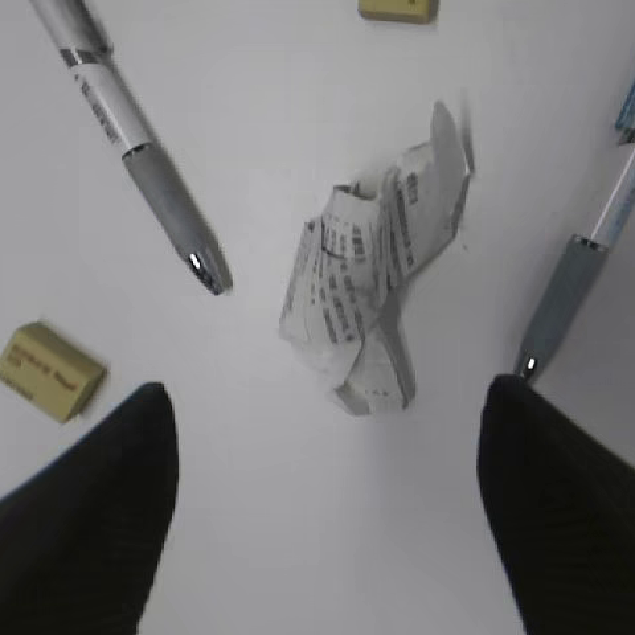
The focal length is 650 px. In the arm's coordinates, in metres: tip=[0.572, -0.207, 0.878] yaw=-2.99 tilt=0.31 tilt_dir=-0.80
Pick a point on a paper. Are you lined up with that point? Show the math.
Paper: pixel (364, 248)
Where the gripper would land: (372, 332)
Offset right in the picture ≈ -0.001 m
Offset up in the picture ≈ 0.027 m
Picture right, in the arm's axes = (cos(yaw), sin(yaw)) = (cos(-2.99), sin(-2.99)) = (-0.989, -0.151)
Picture up, in the arm's axes = (-sin(yaw), cos(yaw)) = (0.151, -0.989)
Move = offset right · picture right + offset up · picture up = -0.001 · (-0.989, -0.151) + 0.027 · (0.151, -0.989) = (0.005, -0.027) m
Goal = tip + move = (0.572, -0.207) + (0.005, -0.027) = (0.577, -0.234) m
Length of the move = √(0.005² + (-0.027)²) = 0.027 m
Lined up (within 0.02 m)? 0.027 ≥ 0.02, so no
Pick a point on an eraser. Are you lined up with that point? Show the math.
Eraser: pixel (44, 367)
Where the gripper would land: (372, 332)
Offset right in the picture ≈ -0.115 m
Offset up in the picture ≈ -0.019 m
Picture right, in the arm's axes = (cos(yaw), sin(yaw)) = (cos(-2.99), sin(-2.99)) = (-0.989, -0.151)
Picture up, in the arm's axes = (-sin(yaw), cos(yaw)) = (0.151, -0.989)
Move = offset right · picture right + offset up · picture up = -0.115 · (-0.989, -0.151) + (-0.019) · (0.151, -0.989) = (0.111, 0.036) m
Goal = tip + move = (0.572, -0.207) + (0.111, 0.036) = (0.683, -0.171) m
Length of the move = √(0.111² + 0.036²) = 0.117 m
Lined up (within 0.02 m)? 0.117 ≥ 0.02, so no
